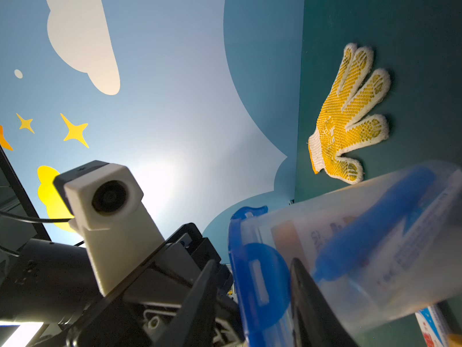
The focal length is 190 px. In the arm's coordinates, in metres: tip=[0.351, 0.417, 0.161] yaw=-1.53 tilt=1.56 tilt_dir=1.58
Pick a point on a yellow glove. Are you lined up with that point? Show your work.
Yellow glove: pixel (345, 120)
Spot straight below the gripper: (249, 273)
Gap right in the image: about -0.201 m (measured in the arm's xy plane; from this camera angle, the point appears right of the landing spot)
Gap up in the image: about 0.023 m
Image right, in the arm's axes = (cos(yaw), sin(yaw)) = (cos(-1.53), sin(-1.53)) = (0.041, -0.999)
Image up, in the arm's axes = (-sin(yaw), cos(yaw)) = (0.999, 0.041)
Move = gap right * image right + gap up * image up = -0.201 * (0.041, -0.999) + 0.023 * (0.999, 0.041) = (0.015, 0.202) m
New position = tip + move = (0.351, 0.417) + (0.015, 0.202) = (0.366, 0.619) m
Distance to move = sqrt(0.015^2 + 0.202^2) = 0.203 m
Lined up (within 0.02 m)? 0.203 >= 0.02, so no
